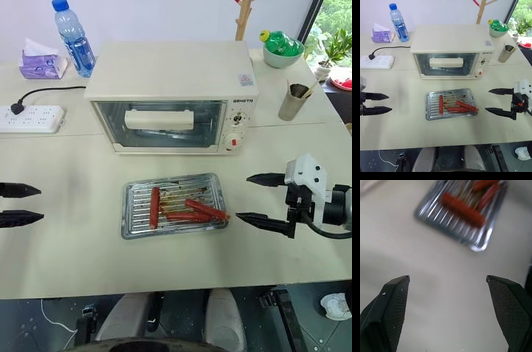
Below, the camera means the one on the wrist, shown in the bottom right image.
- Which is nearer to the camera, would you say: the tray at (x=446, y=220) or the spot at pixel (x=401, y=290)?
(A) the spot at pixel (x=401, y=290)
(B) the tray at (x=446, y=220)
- (A) the spot at pixel (x=401, y=290)
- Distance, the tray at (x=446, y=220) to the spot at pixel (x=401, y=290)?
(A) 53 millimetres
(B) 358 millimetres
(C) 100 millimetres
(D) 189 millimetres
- (D) 189 millimetres
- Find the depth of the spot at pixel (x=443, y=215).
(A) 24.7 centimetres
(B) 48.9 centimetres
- (A) 24.7 centimetres
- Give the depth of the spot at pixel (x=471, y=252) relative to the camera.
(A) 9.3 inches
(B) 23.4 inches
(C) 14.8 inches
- (A) 9.3 inches
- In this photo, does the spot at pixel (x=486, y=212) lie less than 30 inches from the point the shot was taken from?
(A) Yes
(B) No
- (A) Yes
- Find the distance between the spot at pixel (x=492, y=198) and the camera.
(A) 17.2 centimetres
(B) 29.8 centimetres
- (B) 29.8 centimetres
